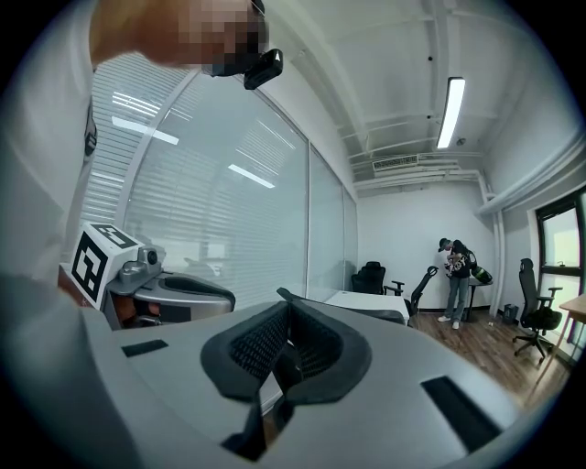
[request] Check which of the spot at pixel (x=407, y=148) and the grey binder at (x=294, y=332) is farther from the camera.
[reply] I can't tell, because I don't see any grey binder.
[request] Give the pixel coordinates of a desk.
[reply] (x=363, y=301)
